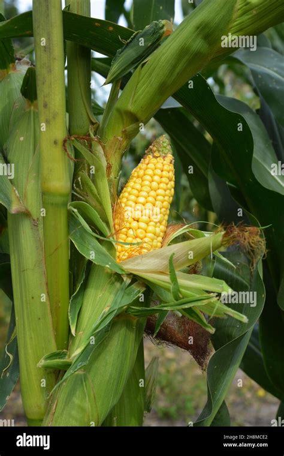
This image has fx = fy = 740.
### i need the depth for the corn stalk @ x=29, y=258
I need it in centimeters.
61.0 centimeters

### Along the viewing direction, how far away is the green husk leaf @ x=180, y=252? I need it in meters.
0.592 meters

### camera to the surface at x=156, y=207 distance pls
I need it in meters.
0.613 meters

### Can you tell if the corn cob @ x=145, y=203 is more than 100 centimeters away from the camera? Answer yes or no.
no

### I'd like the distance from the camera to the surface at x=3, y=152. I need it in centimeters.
64.9 centimeters

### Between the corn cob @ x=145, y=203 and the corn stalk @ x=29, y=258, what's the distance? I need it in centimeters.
10.6 centimeters

